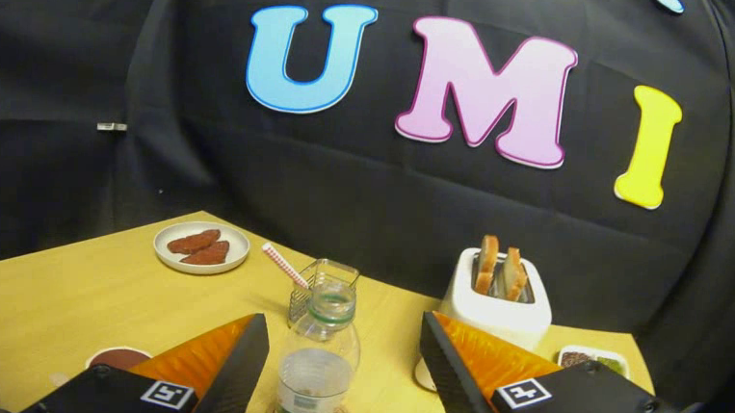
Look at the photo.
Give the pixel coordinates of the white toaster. 498,309
